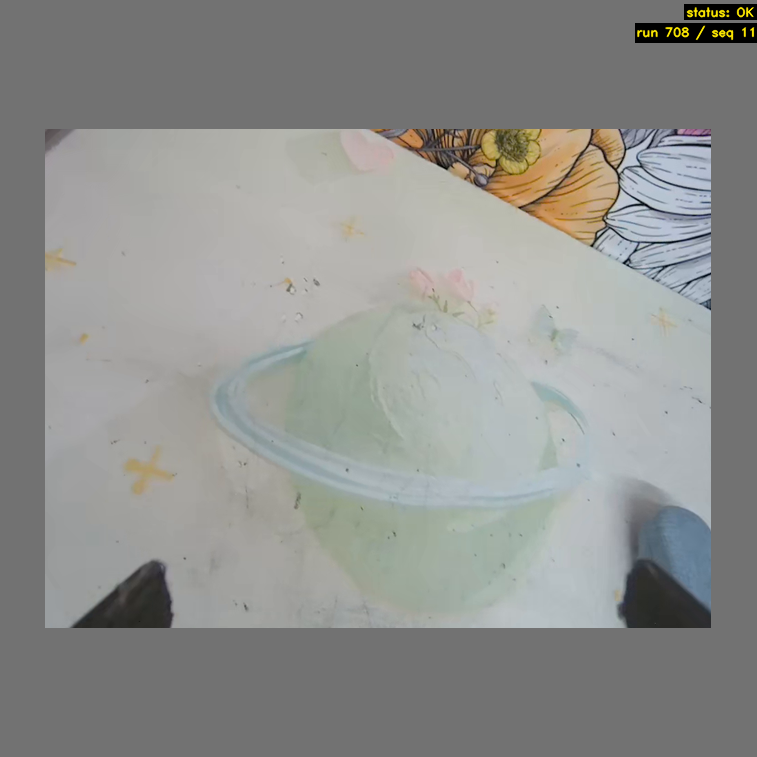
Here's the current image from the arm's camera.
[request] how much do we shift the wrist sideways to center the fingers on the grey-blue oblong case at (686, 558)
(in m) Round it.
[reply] 0.19m to the right.
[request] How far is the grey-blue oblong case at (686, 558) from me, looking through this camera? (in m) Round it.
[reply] 0.30m.
